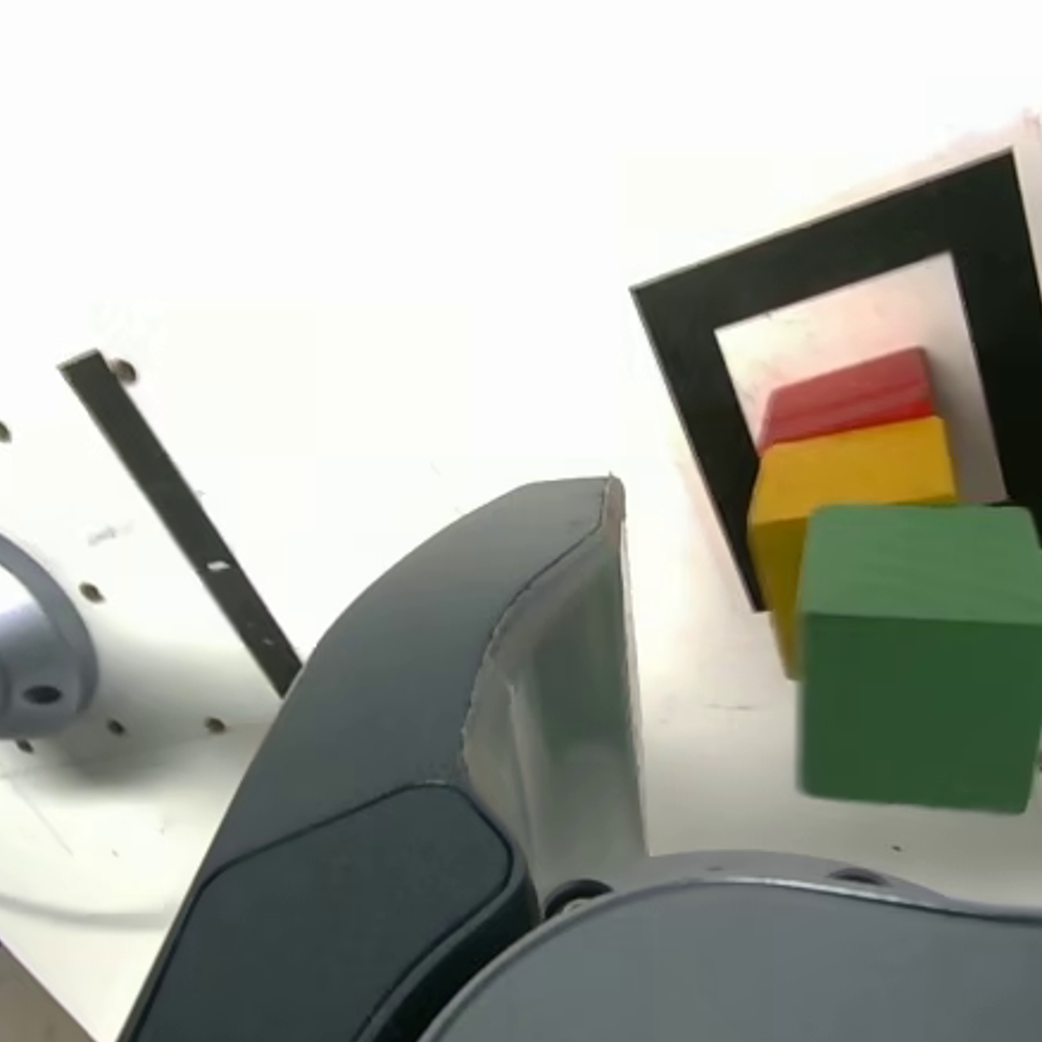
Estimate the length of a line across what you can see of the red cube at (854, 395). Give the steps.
Actual size ≈ 4.2 cm
Edges: (762, 416), (932, 379)
Size in pixels = √((932 - 762)² + (416 - 379)²) = 174 px
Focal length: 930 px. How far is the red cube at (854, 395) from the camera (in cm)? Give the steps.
Depth = focal length × actual size / size in pixels = 930 × 4.2 / 174 = 22.4 cm
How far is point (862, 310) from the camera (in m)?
0.24
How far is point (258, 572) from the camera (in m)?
0.33
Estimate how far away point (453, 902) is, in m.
0.07
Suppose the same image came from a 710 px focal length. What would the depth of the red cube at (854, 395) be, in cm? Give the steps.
Depth = focal length × actual size / size in pixels = 710 × 4.2 / 174 = 17.1 cm
